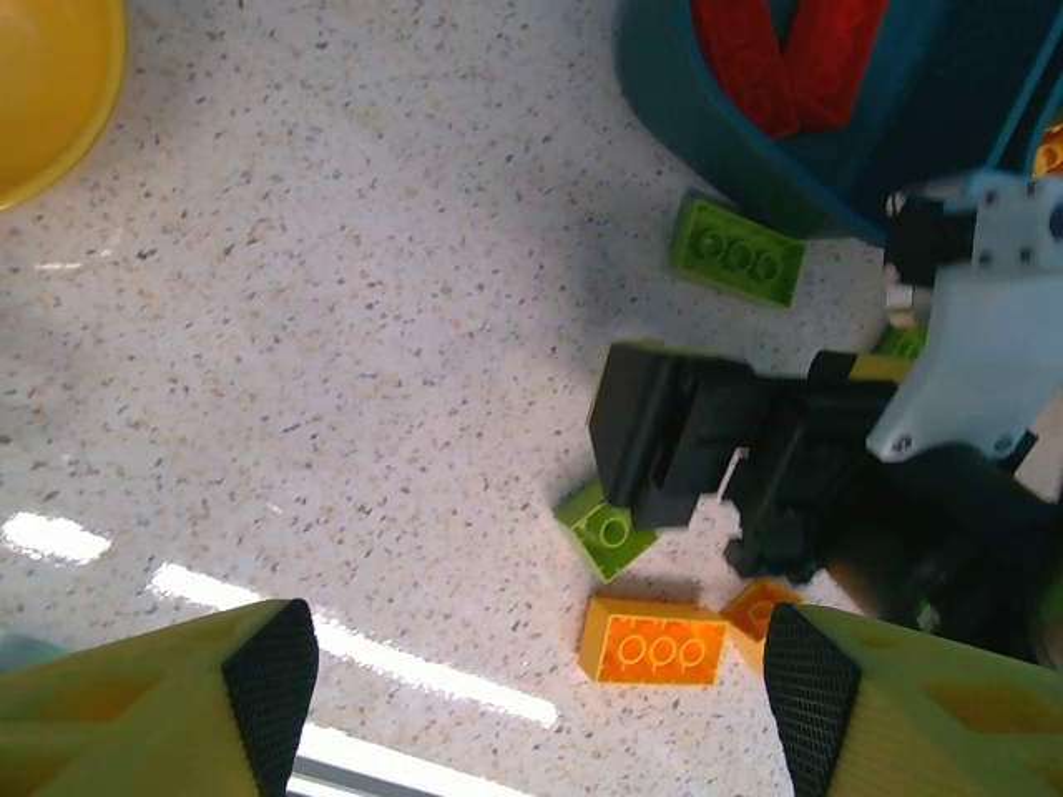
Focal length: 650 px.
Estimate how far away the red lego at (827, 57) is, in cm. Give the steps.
Physical size ≈ 3.8 cm
Opposite edges: (785, 44), (864, 70)
Size in the image = √((864 − 785)² + (70 − 44)²) = 83 px
Depth = focal length × physical size / size in the image = 650 × 3.8 / 83 = 29.8 cm
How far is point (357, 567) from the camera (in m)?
0.26
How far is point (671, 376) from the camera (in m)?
0.19
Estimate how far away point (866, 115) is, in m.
0.32
